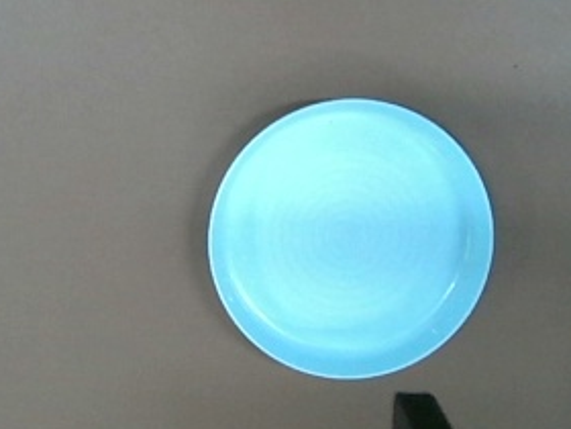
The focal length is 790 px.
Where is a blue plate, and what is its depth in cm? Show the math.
Location: (349, 242)
Endpoints: (209, 239), (492, 239)
Size in the image = 492 - 209 = 283 px
Actual size: about 18.5 cm
Distance = focal length * actual size / size in the image = 790 * 18.5 / 283 = 51.6 cm
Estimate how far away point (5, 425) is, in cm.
54.8
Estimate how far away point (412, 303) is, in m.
0.529
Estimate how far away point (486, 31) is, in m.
0.518
